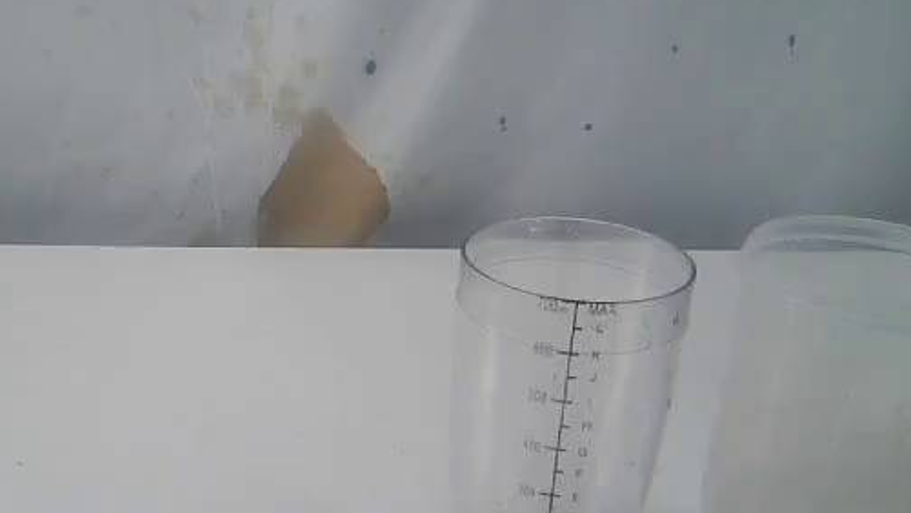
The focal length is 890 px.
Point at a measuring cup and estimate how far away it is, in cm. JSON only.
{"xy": [573, 306], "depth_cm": 29.6}
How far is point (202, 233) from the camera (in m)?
0.782
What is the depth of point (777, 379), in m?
0.371
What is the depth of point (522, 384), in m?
0.319
